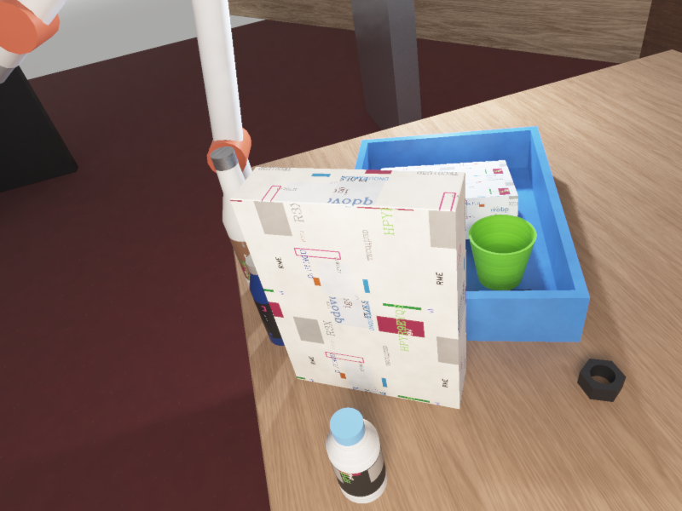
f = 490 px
Question: Farther one, the cup at pixel (501, 240) or the nut at pixel (604, 372)? Use a full sentence.
Answer: Seen from the camera, of the cup at pixel (501, 240) and the nut at pixel (604, 372) the further one is the cup.

Question: How long would a straight line from the nut at pixel (604, 372) to the box at pixel (364, 275) be? Measure in mm. Use a full sentence.
Answer: As the crow flies, the nut at pixel (604, 372) to the box at pixel (364, 275) is 301 mm.

Question: Please compute the straight-line distance between the bottle at pixel (356, 456) and the spot at pixel (494, 339). Measure in mm. Use a full sentence.
Answer: The bottle at pixel (356, 456) and the spot at pixel (494, 339) sit about 252 mm from each other.

Question: How far are the spot at pixel (70, 502) and the cup at pixel (501, 240) from each other? Measure in mm. Use a full sentence.
Answer: A straight line from the spot at pixel (70, 502) to the cup at pixel (501, 240) would be 1248 mm long.

Question: What's the depth to the box at pixel (364, 275)? Measure in mm. Use a full sentence.
Answer: The box at pixel (364, 275) lies at roughly 445 mm from the camera.

Question: I'd like the distance from the camera to the bottle at pixel (356, 456). Measure in mm. Use a full sentence.
Answer: The bottle at pixel (356, 456) has a depth from the camera of 433 mm.

Question: Which is the closer of the two, the spot at pixel (494, 339) or the spot at pixel (324, 330)? Use a full sentence.
Answer: When the spot at pixel (494, 339) and the spot at pixel (324, 330) are compared by distance to the camera, the closer is the spot at pixel (324, 330).

Question: Quick one: depth of the spot at pixel (379, 368)? Measure in mm. Use a full sentence.
Answer: From the viewpoint of this photo, the spot at pixel (379, 368) is 536 mm away.

